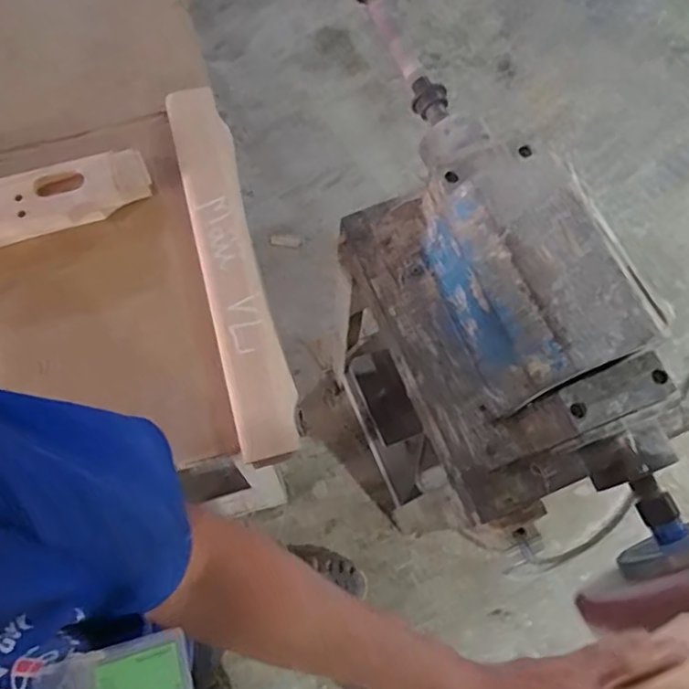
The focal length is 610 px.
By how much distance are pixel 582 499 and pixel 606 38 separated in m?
1.429

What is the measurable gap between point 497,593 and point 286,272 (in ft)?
3.149

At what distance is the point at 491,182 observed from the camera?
653 millimetres

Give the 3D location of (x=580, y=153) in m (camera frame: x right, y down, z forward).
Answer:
(0.698, -0.565, 1.789)

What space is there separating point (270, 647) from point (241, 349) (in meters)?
0.338

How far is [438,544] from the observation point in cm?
142.5

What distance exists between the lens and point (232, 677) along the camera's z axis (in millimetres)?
1317

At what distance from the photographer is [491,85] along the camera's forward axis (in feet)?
6.093

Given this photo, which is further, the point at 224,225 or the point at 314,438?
the point at 314,438

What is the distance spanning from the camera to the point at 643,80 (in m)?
1.860

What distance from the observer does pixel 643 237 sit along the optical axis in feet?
5.573

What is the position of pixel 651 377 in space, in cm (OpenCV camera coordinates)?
(32.3, 3.5, 63.7)

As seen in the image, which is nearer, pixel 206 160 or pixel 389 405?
pixel 206 160

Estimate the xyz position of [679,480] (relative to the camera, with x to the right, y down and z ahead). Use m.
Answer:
(0.835, 0.338, 1.510)

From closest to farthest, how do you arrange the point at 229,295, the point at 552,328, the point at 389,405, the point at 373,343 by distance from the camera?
the point at 552,328, the point at 229,295, the point at 389,405, the point at 373,343

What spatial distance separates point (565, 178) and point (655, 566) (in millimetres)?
408

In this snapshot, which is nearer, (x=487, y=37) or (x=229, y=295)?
(x=229, y=295)

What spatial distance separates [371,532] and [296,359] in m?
0.468

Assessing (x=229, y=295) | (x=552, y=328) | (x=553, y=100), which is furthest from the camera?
(x=553, y=100)

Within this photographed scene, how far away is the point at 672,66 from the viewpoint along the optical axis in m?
1.873

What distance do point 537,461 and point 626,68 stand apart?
1.661 m

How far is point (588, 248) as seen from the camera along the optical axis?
63.3 cm

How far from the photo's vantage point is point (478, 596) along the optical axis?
55.76 inches
